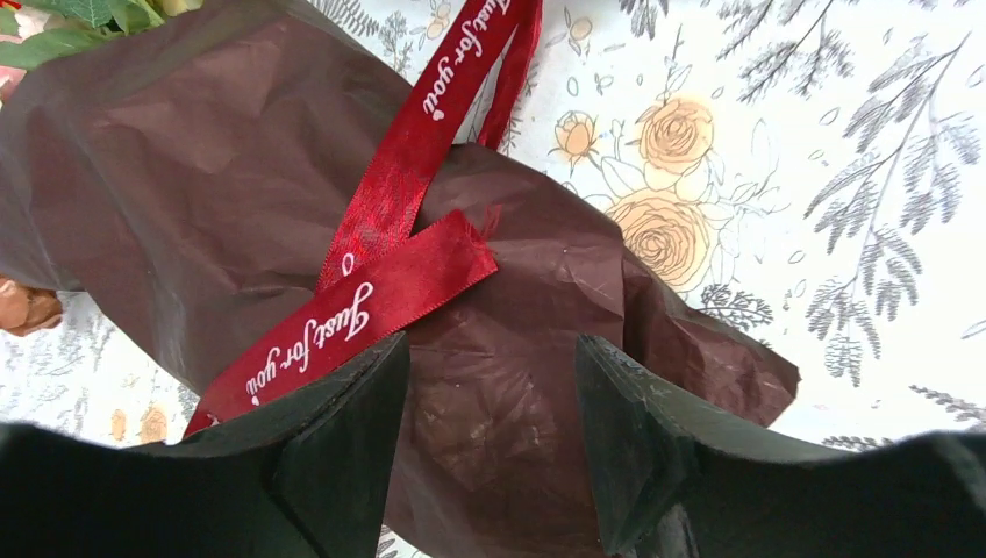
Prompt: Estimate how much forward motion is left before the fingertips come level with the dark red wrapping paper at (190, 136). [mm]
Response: About 98 millimetres

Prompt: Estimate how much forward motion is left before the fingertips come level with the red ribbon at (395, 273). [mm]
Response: About 27 millimetres

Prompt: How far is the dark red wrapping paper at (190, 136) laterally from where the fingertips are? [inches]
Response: Left by 4.9 inches

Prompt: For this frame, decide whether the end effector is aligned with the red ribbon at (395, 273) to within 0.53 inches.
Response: No

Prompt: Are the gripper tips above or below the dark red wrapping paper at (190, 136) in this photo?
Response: Below

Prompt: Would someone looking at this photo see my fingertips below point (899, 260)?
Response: Yes

